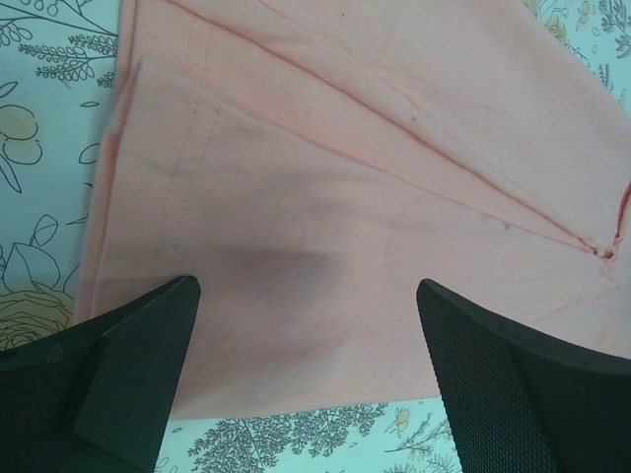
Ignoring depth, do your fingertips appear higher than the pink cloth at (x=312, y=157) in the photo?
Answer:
no
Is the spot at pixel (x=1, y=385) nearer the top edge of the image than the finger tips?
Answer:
no
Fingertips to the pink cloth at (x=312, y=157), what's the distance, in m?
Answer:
0.058
